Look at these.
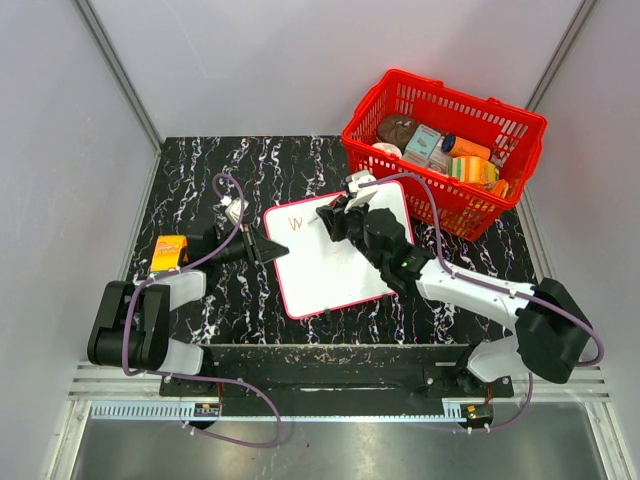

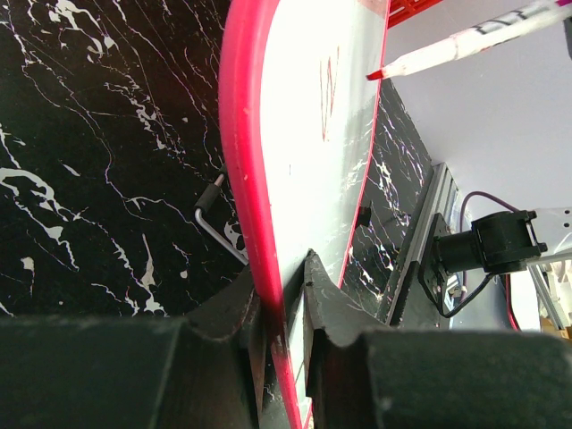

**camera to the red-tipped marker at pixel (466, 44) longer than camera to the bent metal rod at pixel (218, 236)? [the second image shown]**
No.

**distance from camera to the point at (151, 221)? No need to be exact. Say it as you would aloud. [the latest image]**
Nine inches.

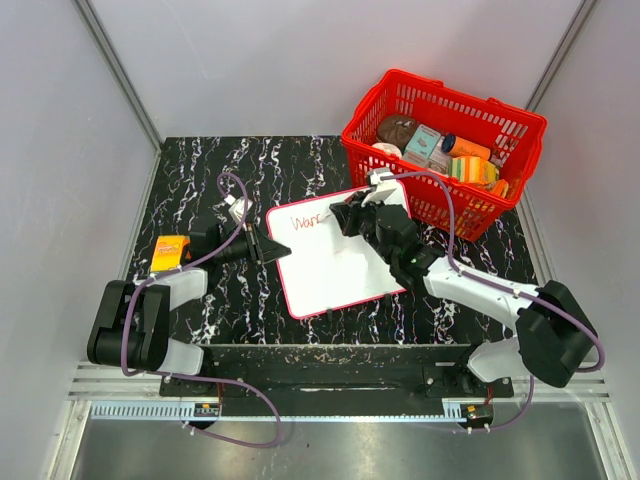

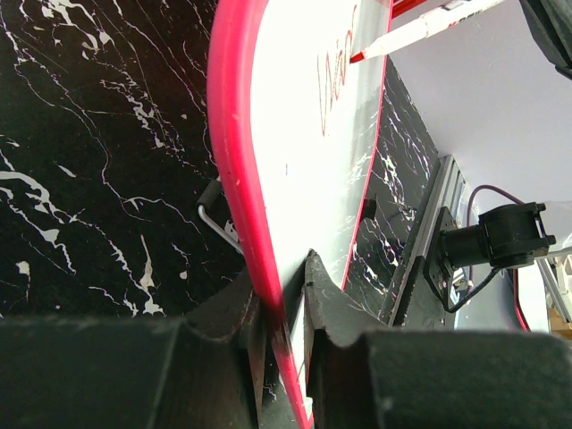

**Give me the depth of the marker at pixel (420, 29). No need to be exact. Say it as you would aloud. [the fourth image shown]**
Six inches.

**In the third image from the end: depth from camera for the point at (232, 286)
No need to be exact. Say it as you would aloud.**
Four inches.

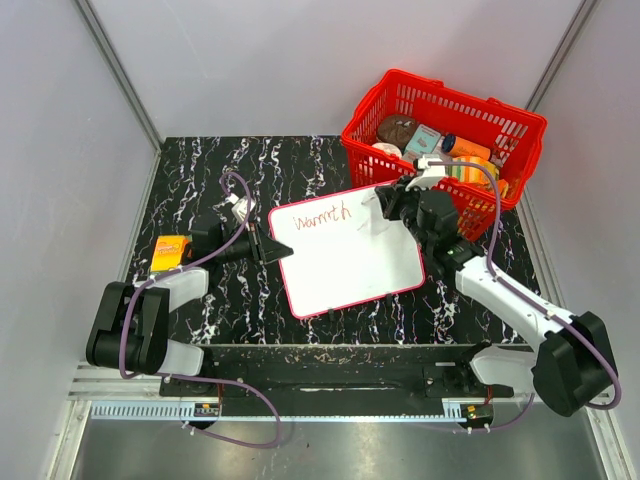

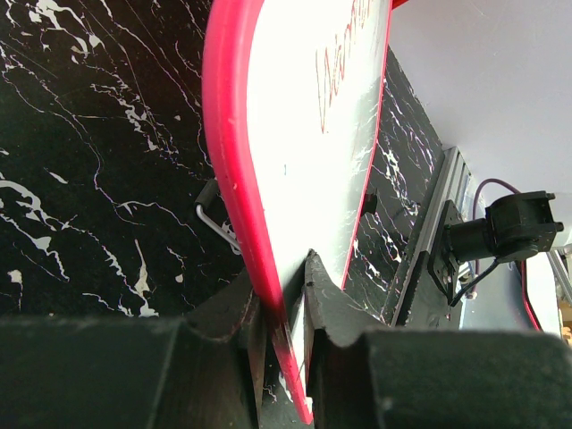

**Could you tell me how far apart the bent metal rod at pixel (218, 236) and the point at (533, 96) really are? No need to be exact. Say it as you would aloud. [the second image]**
Twenty-eight inches.

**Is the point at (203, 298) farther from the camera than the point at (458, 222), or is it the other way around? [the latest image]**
The point at (458, 222).

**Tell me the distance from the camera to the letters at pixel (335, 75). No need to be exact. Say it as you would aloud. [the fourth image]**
Five inches.

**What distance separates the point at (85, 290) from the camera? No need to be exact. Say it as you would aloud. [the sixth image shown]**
Eight inches.

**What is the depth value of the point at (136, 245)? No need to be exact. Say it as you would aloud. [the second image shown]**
Nine inches.

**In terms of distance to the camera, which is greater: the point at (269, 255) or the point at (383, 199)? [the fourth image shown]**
The point at (383, 199).

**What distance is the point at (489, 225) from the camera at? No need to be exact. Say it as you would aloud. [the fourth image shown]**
Twenty inches.

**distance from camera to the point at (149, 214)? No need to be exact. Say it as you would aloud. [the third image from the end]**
Nine inches.

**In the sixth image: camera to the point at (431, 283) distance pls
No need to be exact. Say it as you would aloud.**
Twenty inches.

